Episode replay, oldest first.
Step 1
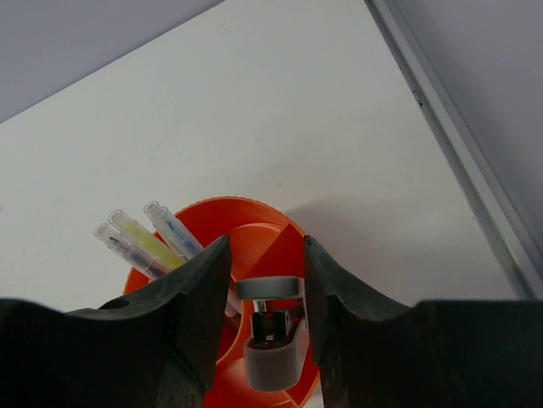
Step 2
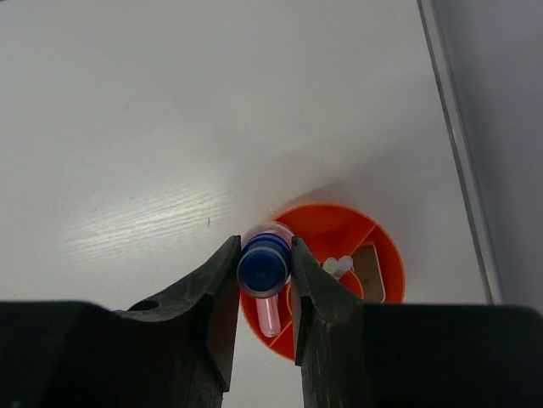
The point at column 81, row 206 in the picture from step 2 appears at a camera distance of 38.3 centimetres.
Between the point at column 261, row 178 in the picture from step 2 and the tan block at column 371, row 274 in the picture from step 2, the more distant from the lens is the point at column 261, row 178 in the picture from step 2.
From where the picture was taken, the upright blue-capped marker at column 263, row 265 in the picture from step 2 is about 12.6 centimetres away.
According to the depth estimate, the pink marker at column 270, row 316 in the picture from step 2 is 30.2 centimetres from the camera.
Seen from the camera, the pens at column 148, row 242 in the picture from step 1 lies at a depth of 16.8 centimetres.
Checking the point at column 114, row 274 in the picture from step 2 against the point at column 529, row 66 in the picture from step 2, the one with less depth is the point at column 529, row 66 in the picture from step 2.
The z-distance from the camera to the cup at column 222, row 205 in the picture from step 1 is 23.7 centimetres.
